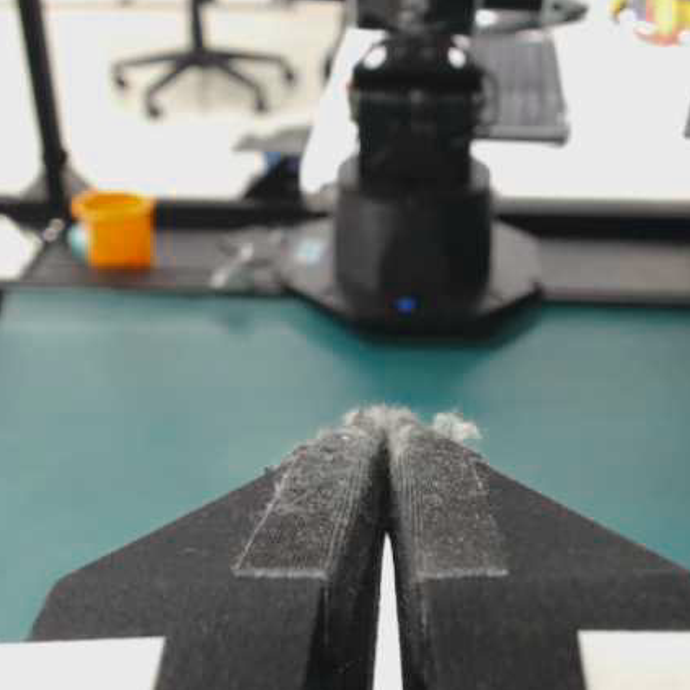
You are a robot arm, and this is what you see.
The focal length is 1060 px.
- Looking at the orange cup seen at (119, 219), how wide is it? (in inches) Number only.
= 2.0
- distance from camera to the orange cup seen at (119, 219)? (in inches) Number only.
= 33.2
